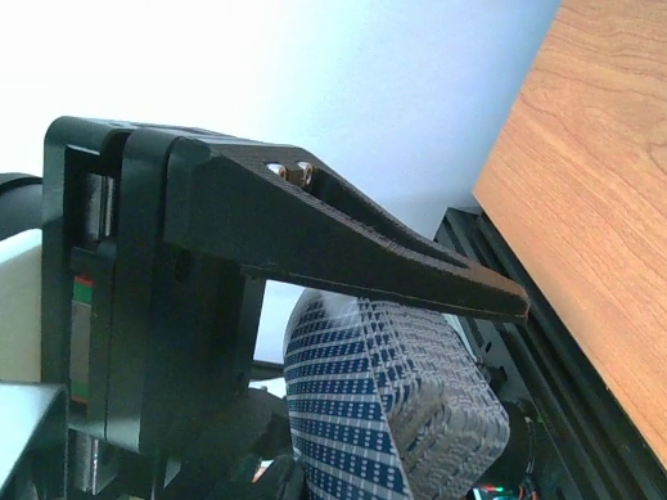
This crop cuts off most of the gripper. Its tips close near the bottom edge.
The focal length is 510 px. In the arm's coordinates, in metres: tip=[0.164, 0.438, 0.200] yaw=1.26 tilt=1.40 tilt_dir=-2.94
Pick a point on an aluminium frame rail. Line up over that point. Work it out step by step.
Aluminium frame rail: pixel (549, 386)
Spot straight below the gripper: (362, 486)
Offset right in the image ≈ -0.177 m, ignoring height (the point only appears right of the landing spot because of the viewpoint)
Offset up in the image ≈ 0.129 m
Image right, in the arm's axes = (cos(yaw), sin(yaw)) = (cos(1.26), sin(1.26)) = (0.306, 0.952)
Image up, in the arm's axes = (-sin(yaw), cos(yaw)) = (-0.952, 0.306)
Move = offset right · image right + offset up · image up = -0.177 · (0.306, 0.952) + 0.129 · (-0.952, 0.306) = (-0.177, -0.129) m
Target = tip + move = (0.164, 0.438) + (-0.177, -0.129) = (-0.013, 0.309) m
Length of the move = √((-0.177)² + (-0.129)²) = 0.219 m
Lined up to begin with (within 0.02 m)? 0.219 ≥ 0.02, so no
